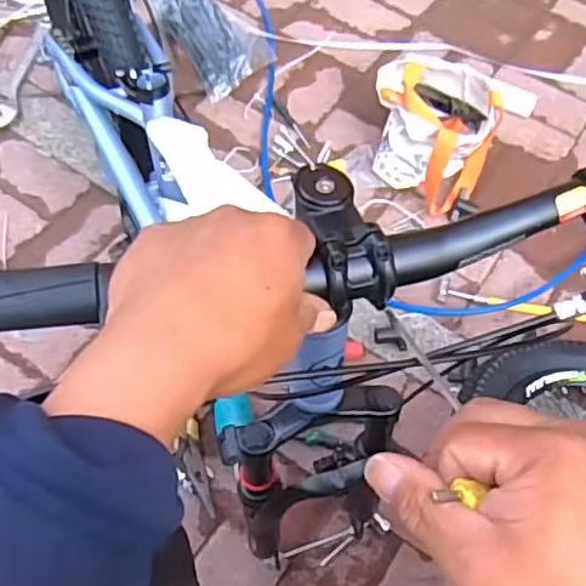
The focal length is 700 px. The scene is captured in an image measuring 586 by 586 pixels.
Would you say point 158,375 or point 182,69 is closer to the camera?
point 158,375

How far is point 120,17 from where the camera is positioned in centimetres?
85.8

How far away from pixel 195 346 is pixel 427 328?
2.575 ft

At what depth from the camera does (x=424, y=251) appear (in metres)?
0.396

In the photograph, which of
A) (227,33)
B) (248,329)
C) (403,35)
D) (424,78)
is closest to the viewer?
(248,329)

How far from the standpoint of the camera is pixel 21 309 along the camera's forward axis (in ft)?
1.171

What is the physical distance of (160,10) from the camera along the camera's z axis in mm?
1334

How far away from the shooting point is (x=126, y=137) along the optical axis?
903 mm

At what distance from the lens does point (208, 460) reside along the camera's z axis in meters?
0.909

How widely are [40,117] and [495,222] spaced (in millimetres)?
1071

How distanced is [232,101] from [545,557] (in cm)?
112.9

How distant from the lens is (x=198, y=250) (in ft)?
1.084

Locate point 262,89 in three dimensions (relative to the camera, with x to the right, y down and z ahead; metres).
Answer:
(-0.056, -0.383, 1.304)

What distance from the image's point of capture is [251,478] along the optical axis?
66.5 cm

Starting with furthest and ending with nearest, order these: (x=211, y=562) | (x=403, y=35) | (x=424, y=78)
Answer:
(x=403, y=35) > (x=424, y=78) > (x=211, y=562)

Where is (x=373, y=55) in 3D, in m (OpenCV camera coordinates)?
(0.161, -0.477, 1.384)

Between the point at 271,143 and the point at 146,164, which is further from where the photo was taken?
the point at 271,143

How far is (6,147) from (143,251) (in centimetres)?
98.9

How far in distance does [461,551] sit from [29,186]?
1.068m

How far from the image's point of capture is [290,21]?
1408mm

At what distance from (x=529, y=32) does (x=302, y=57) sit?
0.481 m

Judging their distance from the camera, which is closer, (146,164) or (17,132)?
(146,164)

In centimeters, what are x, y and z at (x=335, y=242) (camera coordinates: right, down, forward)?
(2.4, -2.9, 39.2)
